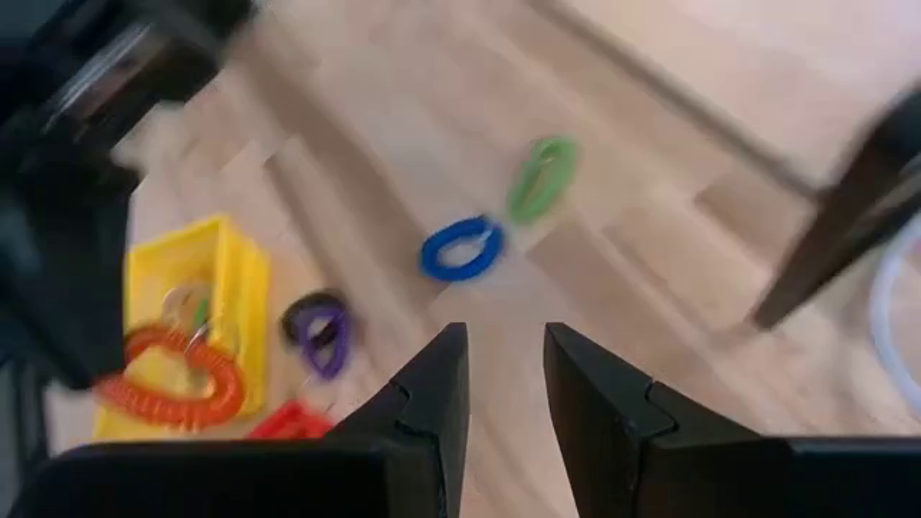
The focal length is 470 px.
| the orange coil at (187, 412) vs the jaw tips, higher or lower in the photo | Lower. |
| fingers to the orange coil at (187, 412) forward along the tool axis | 3 centimetres. |
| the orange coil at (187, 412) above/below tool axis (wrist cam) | Down 4 centimetres. |
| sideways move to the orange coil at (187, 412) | Left 10 centimetres. |
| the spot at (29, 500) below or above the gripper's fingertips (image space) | Below. |
